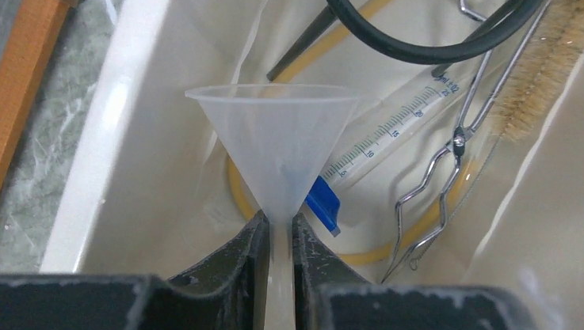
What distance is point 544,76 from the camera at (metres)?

0.19 metres.

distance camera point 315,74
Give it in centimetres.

23 centimetres.

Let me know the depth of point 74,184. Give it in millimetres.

94 millimetres.

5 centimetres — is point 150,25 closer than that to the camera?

No.

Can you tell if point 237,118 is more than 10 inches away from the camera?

No.

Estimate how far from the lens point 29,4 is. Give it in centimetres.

20 centimetres.

